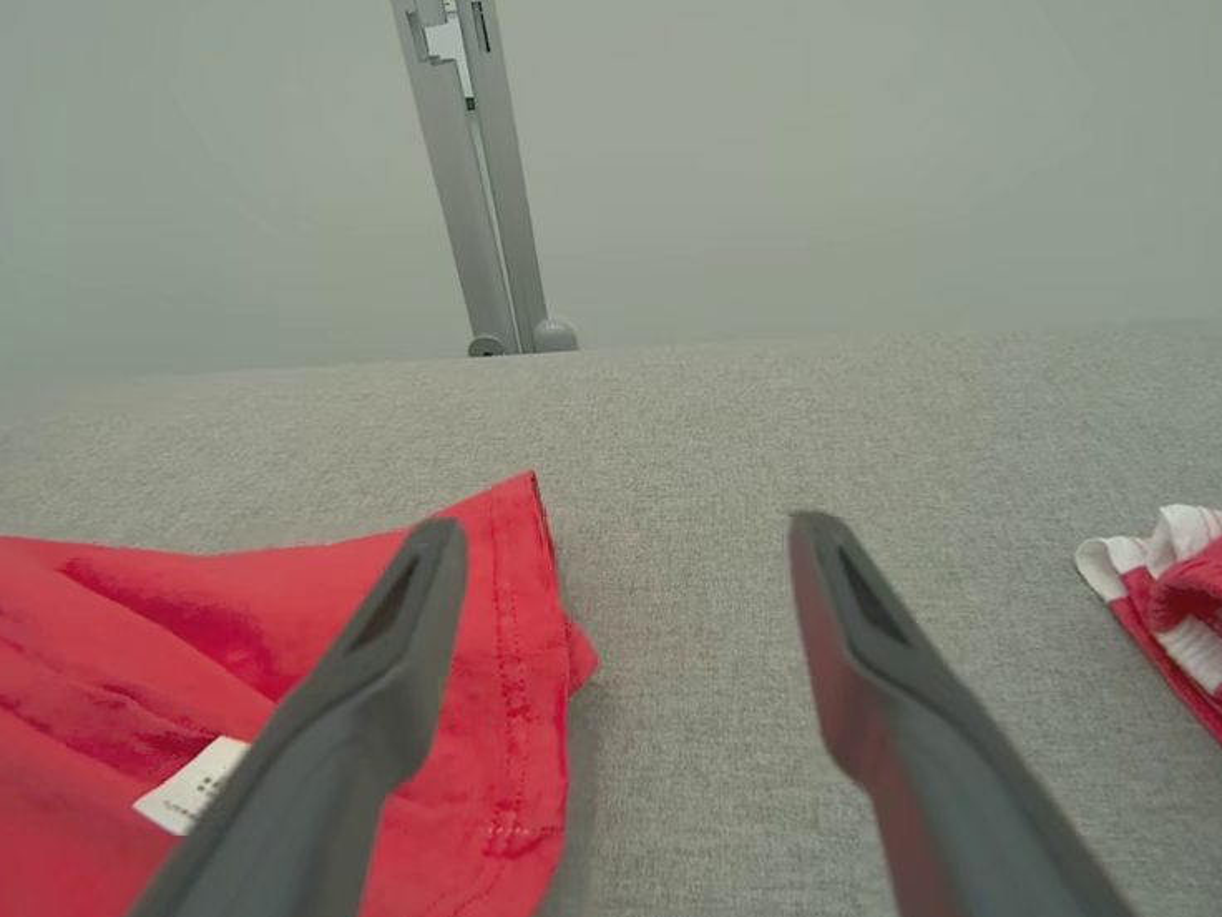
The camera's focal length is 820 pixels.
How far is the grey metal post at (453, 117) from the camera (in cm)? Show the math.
Real size ≈ 7.6 cm
Opposite edges: (420, 125), (512, 104)
Size in pixels = √((512 - 420)² + (125 - 104)²) = 94 px
Depth = focal length · real size / size in pixels = 820 · 7.6 / 94 = 66.3 cm
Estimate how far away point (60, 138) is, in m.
0.694
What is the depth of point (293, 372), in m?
0.454
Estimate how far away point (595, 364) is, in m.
0.417
